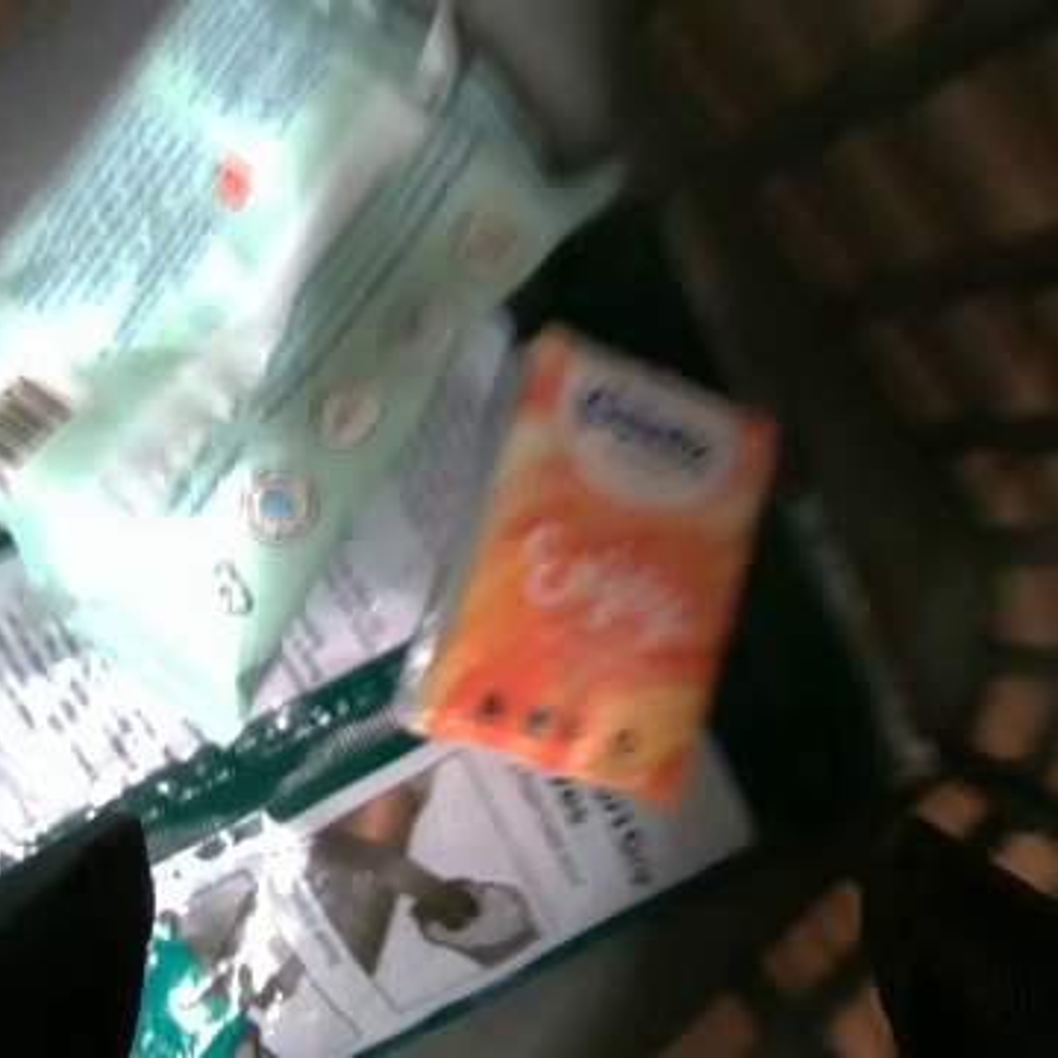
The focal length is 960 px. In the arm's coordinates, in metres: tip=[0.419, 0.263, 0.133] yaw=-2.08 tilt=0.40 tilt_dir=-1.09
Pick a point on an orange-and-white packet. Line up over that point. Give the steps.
Orange-and-white packet: pixel (568, 680)
Where the gripper would land: (405, 683)
Gap right in the picture ≈ 0.027 m
Gap up in the picture ≈ 0.000 m
Picture right, in the arm's axes = (cos(yaw), sin(yaw)) = (cos(-2.08), sin(-2.08)) = (-0.487, -0.873)
Picture up, in the arm's axes = (-sin(yaw), cos(yaw)) = (0.873, -0.487)
Move = gap right × picture right + gap up × picture up = 0.027 × (-0.487, -0.873) + 0.000 × (0.873, -0.487) = (-0.013, -0.024) m
Goal = tip + move = (0.419, 0.263) + (-0.013, -0.024) = (0.406, 0.239) m
Length of the move = √((-0.013)² + (-0.024)²) = 0.027 m
Lined up before the move (within 0.02 m)? 0.027 ≥ 0.02, so no
